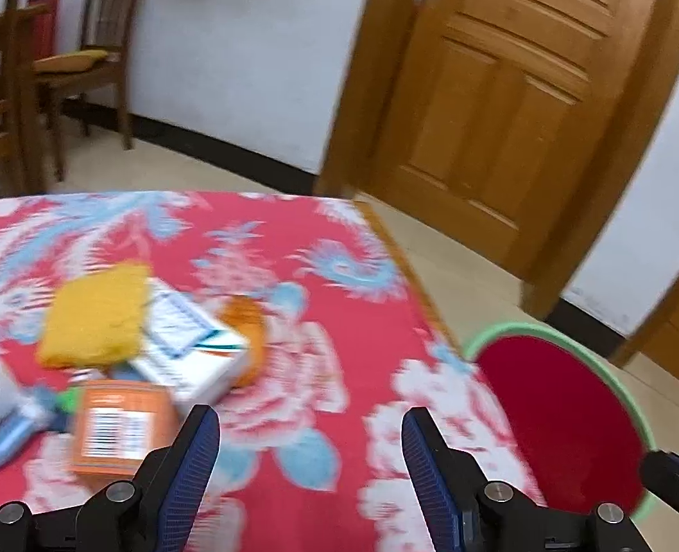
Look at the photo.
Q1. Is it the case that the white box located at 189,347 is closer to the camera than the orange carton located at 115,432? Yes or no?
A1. No

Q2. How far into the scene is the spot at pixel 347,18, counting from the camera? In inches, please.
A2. 43.4 inches

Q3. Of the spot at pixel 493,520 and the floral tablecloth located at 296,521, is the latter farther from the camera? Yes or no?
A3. Yes

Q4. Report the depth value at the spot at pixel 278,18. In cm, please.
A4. 117.7 centimetres

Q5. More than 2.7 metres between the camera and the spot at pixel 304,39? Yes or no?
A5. No

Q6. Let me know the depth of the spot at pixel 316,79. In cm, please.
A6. 126.3 centimetres

